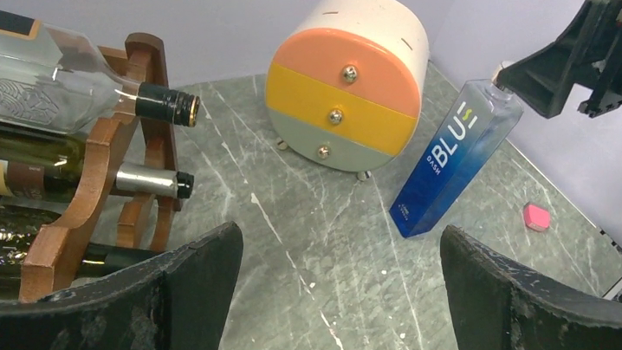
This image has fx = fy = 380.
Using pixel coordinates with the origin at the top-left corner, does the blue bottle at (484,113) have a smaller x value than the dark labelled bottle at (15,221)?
no
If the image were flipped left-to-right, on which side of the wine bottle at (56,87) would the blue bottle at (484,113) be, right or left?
left
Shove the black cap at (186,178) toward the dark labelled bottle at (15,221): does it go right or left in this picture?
left
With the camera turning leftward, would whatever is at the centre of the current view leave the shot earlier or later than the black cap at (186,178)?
earlier
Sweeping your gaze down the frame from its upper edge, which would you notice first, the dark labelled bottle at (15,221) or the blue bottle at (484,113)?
the blue bottle
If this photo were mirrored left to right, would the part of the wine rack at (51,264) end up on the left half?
no
